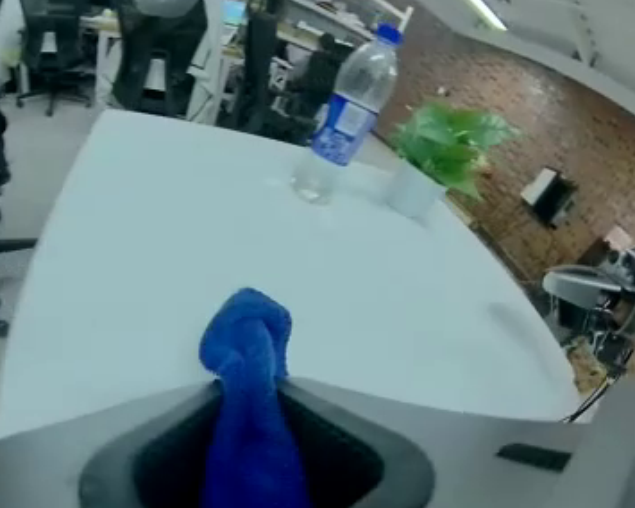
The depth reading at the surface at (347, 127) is 31.0 centimeters.
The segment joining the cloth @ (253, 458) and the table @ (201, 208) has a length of 22.6 centimeters.
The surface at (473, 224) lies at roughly 378.1 centimeters from the camera.
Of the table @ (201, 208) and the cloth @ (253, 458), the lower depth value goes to the cloth.
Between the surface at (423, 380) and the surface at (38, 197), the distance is 161.6 centimeters.
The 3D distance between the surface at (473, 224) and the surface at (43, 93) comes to 516.7 centimeters.
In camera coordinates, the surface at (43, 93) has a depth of 127.6 centimeters.
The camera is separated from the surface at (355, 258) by 32.3 centimeters.
